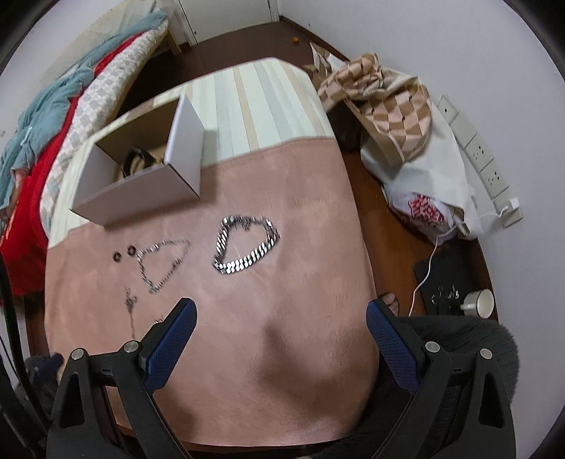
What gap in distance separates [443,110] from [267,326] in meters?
0.794

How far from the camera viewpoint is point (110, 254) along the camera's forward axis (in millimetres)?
234

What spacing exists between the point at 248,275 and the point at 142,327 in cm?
14.6

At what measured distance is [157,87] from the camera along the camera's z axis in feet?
3.817

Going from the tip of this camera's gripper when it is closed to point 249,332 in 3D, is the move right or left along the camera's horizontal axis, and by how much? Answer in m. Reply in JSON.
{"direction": "left", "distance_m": 0.030}

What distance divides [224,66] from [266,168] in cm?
144.9

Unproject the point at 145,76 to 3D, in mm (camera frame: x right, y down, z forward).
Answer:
(-1284, -1554, 1316)

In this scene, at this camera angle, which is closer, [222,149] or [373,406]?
[373,406]

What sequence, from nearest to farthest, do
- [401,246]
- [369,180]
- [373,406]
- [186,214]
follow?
1. [373,406]
2. [186,214]
3. [401,246]
4. [369,180]

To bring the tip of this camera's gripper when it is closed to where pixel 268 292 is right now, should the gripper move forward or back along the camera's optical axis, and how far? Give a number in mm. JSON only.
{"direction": "forward", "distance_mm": 69}

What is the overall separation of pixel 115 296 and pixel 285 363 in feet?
0.738

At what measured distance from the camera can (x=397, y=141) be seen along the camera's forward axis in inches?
18.74

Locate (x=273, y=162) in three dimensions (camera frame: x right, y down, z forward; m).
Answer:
(-0.008, -0.088, 0.239)

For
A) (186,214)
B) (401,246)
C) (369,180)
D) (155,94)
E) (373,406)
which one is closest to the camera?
(373,406)

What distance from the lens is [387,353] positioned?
0.081 metres

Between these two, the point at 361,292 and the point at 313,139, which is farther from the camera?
the point at 313,139

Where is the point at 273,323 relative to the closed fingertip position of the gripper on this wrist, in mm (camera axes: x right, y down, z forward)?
(-8, 40, 59)

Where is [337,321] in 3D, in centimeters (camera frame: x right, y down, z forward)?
(5.2, 7.3, 18.3)

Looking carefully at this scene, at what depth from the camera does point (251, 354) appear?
18.2 cm

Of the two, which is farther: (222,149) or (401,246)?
(401,246)

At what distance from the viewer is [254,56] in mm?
1104

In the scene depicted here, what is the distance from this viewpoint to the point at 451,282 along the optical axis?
0.532m

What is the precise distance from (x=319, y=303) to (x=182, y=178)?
0.180 meters

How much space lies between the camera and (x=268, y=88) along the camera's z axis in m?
0.283

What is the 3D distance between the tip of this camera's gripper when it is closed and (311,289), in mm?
71

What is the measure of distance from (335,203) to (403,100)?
0.578 metres

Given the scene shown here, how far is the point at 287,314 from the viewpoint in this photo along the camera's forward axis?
0.622ft
